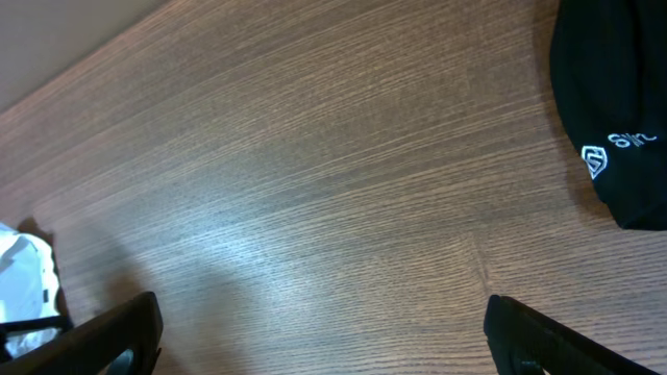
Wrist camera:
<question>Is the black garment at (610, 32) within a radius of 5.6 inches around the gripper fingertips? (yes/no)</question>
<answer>no</answer>
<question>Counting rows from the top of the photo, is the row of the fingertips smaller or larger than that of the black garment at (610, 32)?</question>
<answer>larger</answer>
